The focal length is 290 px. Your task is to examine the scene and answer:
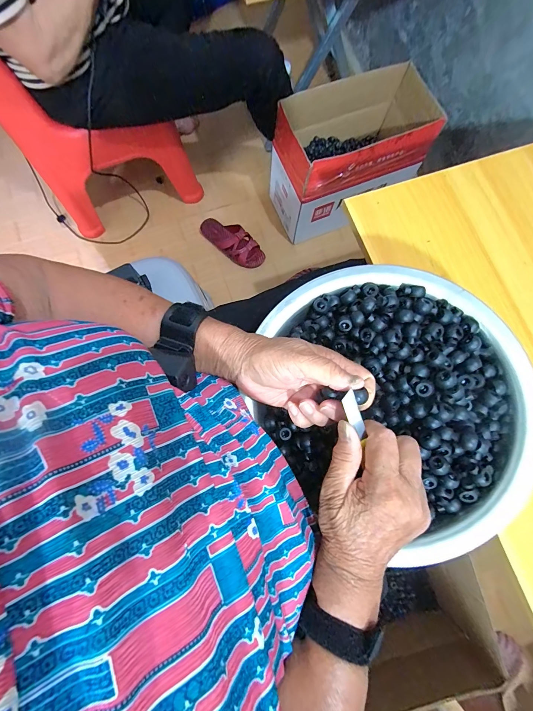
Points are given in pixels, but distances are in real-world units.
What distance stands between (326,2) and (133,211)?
75.6 centimetres

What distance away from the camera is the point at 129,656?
11.8 centimetres

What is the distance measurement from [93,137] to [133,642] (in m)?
0.942

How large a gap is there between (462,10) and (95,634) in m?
1.283

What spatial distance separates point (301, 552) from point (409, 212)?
1.505 ft

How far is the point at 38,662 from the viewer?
0.108 meters

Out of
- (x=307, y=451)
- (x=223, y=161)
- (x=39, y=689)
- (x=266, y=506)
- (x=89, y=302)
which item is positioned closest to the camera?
(x=39, y=689)

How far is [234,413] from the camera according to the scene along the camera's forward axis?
26.1 centimetres

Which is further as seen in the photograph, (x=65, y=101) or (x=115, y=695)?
(x=65, y=101)

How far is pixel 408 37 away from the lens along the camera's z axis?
2.987ft

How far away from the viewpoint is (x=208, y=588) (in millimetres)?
156

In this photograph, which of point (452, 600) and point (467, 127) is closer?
point (452, 600)

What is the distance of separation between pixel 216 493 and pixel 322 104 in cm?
97.8

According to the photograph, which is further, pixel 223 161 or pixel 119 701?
pixel 223 161

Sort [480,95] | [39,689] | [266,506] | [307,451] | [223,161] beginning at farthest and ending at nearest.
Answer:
[223,161], [480,95], [307,451], [266,506], [39,689]

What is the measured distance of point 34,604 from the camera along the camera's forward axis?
115mm

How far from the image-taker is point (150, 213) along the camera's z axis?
0.978 meters

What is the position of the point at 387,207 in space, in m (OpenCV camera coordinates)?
(0.180, -0.219, 0.432)

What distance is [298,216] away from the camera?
33.35 inches

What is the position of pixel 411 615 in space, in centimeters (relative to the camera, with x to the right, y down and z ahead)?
(33.9, 60.8, 68.2)

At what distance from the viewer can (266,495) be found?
0.226 m

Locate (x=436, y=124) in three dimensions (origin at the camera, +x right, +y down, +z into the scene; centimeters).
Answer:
(42.2, -57.1, 72.2)

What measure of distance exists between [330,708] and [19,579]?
22.5 centimetres
